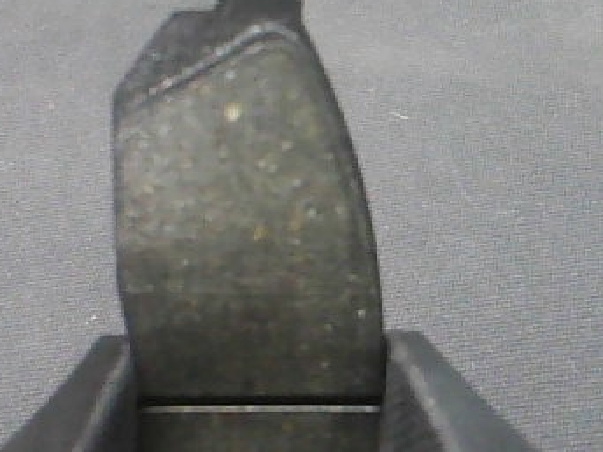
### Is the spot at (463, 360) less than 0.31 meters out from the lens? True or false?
False.

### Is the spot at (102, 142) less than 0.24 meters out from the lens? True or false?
False.

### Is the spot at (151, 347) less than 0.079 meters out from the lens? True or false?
False.

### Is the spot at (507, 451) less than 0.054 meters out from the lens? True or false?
False.

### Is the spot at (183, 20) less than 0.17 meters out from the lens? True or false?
True.

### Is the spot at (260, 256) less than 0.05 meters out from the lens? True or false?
False.

